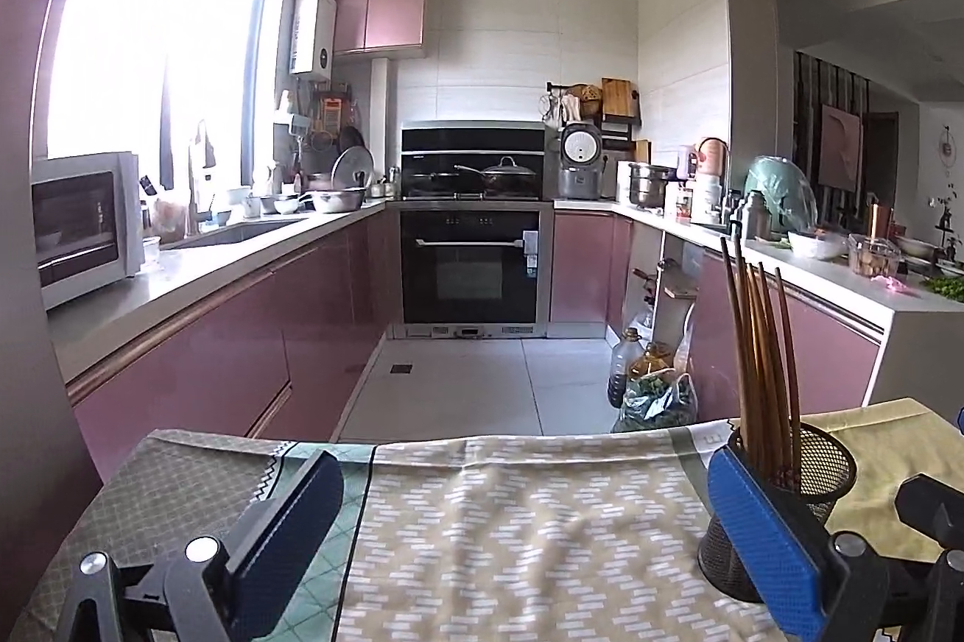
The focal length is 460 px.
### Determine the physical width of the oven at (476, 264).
2.7 ft

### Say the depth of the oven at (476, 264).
8.1 ft

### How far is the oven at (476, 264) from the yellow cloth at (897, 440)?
7.4 ft

